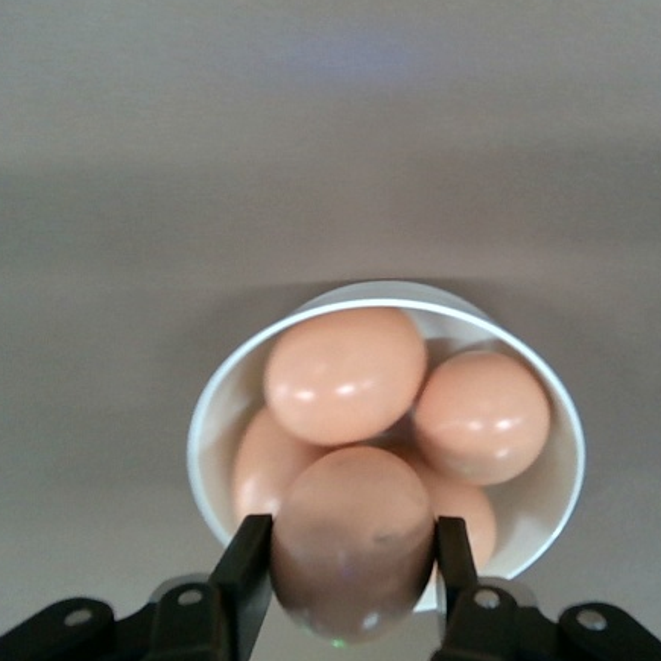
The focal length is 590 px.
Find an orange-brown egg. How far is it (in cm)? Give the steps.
Pixel: (342, 374)
Endpoints: (264, 395), (426, 358)
Size in pixels = √((426 − 264)² + (395 − 358)²) = 166 px
True size ≈ 4.8 cm
Distance = focal length × true size ÷ size in pixels = 590 × 4.8 ÷ 166 = 17.1 cm
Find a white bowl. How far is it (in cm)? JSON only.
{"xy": [532, 503], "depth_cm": 20.0}
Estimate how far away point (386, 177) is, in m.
0.181
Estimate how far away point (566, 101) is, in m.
0.171
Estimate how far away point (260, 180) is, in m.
0.182
